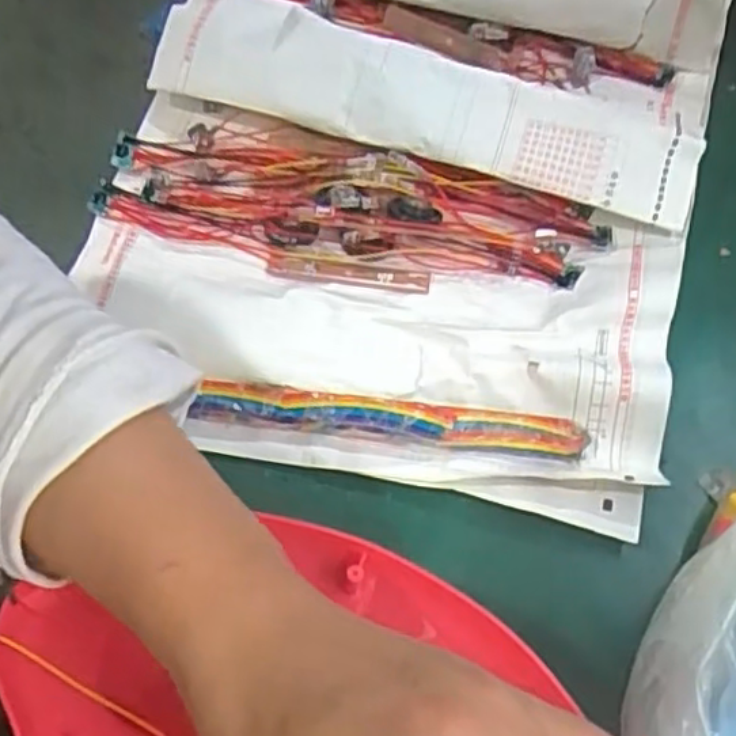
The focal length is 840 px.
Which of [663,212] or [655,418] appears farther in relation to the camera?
[663,212]

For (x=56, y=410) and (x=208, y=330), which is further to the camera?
(x=208, y=330)

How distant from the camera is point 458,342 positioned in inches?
15.61

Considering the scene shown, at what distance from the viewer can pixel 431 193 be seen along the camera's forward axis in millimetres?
443

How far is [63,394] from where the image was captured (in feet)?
0.819

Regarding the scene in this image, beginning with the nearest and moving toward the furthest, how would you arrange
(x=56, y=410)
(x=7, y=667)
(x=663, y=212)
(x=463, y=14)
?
(x=56, y=410) < (x=7, y=667) < (x=663, y=212) < (x=463, y=14)

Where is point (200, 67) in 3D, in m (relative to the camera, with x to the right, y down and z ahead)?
(-0.090, -0.159, 0.465)

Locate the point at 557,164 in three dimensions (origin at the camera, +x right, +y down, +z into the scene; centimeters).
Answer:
(9.5, -10.0, 43.4)

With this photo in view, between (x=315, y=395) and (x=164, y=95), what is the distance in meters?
0.203

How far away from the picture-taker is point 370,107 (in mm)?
448

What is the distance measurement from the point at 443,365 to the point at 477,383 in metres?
0.018

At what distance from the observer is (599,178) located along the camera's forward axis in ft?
1.408

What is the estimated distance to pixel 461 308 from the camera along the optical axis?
0.409 m

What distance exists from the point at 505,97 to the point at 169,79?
0.178 metres

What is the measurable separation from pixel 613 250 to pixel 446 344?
0.345 feet

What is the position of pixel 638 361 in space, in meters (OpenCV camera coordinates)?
(0.123, -0.002, 0.383)

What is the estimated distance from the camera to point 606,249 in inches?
17.06

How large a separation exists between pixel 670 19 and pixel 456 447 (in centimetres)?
27.3

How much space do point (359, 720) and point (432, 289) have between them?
0.859ft

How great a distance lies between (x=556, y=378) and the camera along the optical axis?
1.252ft

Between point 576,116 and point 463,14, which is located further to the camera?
point 463,14

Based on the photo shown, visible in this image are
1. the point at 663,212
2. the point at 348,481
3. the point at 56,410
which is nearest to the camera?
the point at 56,410

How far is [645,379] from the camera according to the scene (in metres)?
0.377
